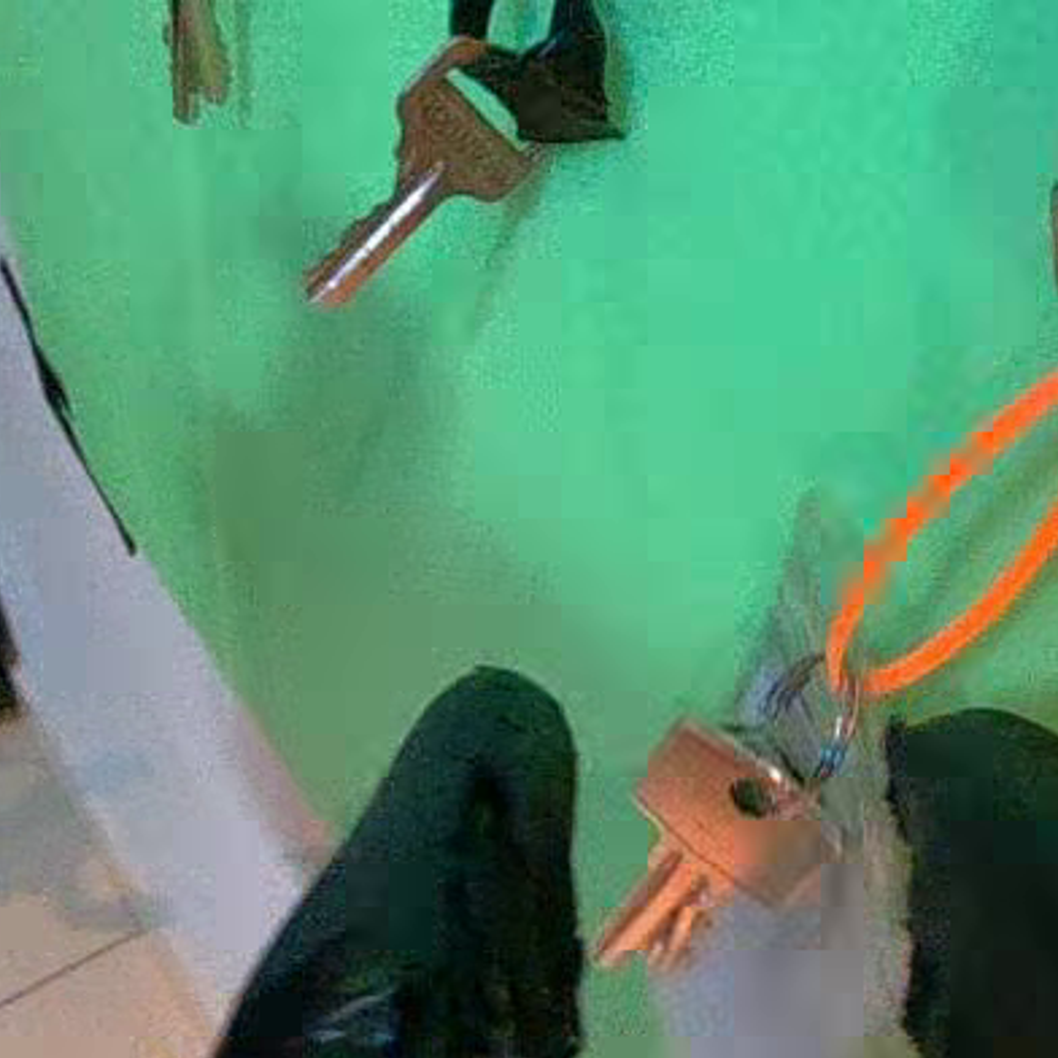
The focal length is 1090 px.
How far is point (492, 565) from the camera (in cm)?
20.5
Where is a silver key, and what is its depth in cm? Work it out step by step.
Location: (452, 149)
Opposite edges: (306, 291), (479, 117)
Size in the image = sqrt((479 - 306)^2 + (291 - 117)^2) = 245 px
Physical size: about 3.5 cm
Depth = focal length * physical size / size in the image = 1090 * 3.5 / 245 = 15.6 cm
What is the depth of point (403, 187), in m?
0.148
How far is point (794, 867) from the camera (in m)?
0.121
